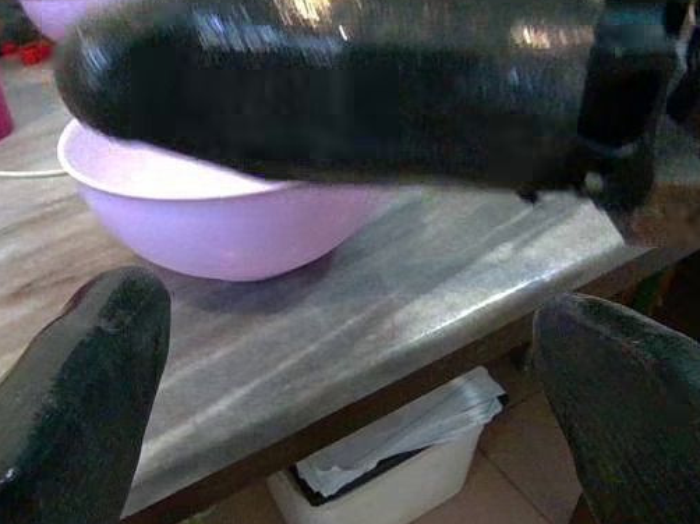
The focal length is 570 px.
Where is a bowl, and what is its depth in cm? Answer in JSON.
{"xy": [198, 216], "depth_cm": 19.3}
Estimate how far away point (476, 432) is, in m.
0.790
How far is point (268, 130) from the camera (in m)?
0.070
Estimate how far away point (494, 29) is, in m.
0.064
